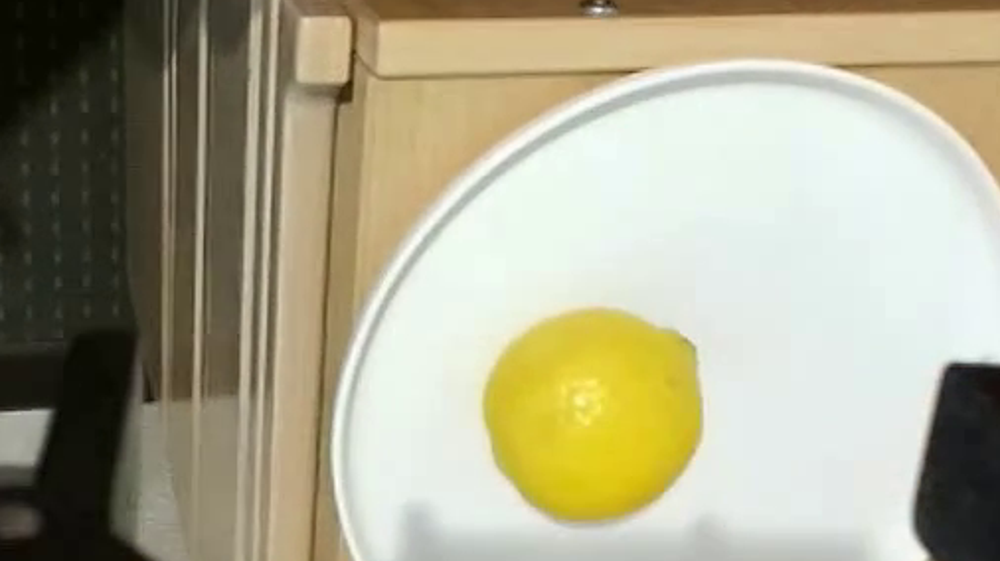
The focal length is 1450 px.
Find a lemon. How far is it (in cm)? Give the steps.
Location: (591, 415)
Endpoints: (483, 415), (700, 415)
Span in the image = 700 − 483 = 217 px
Physical span ≈ 7.2 cm
Depth = focal length × physical span ÷ span in the image = 1450 × 7.2 ÷ 217 = 48.1 cm
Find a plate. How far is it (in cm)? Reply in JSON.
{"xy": [797, 243], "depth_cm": 51.8}
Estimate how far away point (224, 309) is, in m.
0.655
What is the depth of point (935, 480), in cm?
16.0
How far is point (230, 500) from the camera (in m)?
0.663
